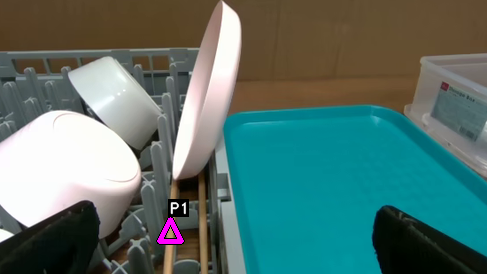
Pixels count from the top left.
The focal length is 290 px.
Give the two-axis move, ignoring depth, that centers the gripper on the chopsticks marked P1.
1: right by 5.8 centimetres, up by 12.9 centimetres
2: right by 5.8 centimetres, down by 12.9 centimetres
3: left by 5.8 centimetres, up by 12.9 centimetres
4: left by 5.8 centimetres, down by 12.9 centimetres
4
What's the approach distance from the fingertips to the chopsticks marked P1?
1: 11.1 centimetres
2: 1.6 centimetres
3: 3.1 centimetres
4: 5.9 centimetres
1
